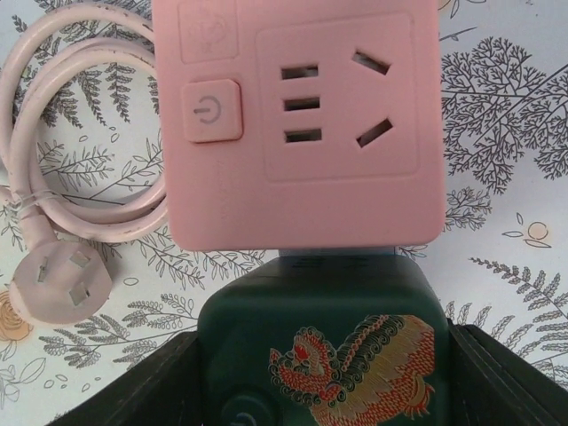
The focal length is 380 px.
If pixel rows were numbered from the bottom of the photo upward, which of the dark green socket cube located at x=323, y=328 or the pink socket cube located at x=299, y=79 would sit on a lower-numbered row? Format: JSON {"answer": "the dark green socket cube"}
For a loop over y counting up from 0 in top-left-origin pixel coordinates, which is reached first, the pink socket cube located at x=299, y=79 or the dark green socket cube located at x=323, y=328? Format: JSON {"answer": "the pink socket cube"}
